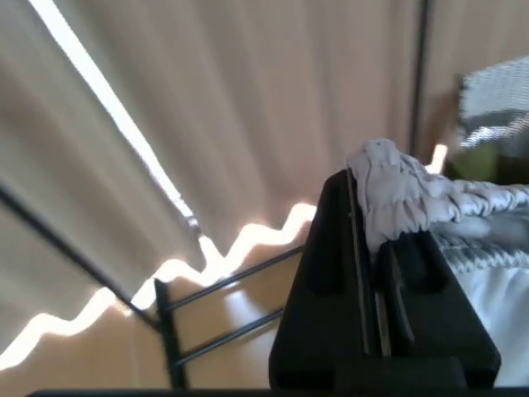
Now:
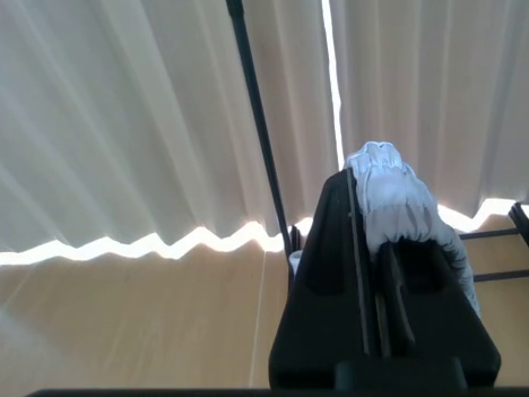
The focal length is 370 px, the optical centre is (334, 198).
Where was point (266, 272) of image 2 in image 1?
[135, 343]
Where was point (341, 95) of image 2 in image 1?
[146, 143]
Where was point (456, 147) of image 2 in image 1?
[298, 154]
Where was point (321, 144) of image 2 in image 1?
[146, 196]
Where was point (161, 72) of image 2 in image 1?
out of view
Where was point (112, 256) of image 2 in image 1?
out of view
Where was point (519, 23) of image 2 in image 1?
[320, 23]
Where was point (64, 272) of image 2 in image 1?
out of view
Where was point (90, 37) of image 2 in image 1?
out of view
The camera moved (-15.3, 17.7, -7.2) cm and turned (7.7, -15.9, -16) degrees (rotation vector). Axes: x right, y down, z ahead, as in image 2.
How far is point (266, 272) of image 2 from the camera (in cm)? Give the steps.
In image 1: (135, 343)
Lens distortion: small
Without the rotation = (135, 343) rotated by (-7.7, 15.9, 16) degrees = (210, 338)
Parallax in y = 338 - 272 = 66 px
Pixels from centre = 338 - 198 = 140 px
Depth = (focal length * move down - pixels from centre * move ahead) / parallax = (370 * 17.7 - 140 * (-7.2)) / 66 = (6549 - (-1008)) / 66 = 7557 / 66 = 114.5 cm
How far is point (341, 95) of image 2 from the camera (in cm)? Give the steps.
In image 1: (146, 143)
Lens distortion: small
Without the rotation = (146, 143) rotated by (-7.7, 15.9, 16) degrees = (276, 164)
Parallax in y = 164 - 95 = 69 px
Pixels from centre = 164 - 198 = -34 px
Depth = (focal length * move down - pixels from centre * move ahead) / parallax = (370 * 17.7 - (-34) * (-7.2)) / 69 = (6549 - 244.8) / 69 = 6304.2 / 69 = 91.4 cm
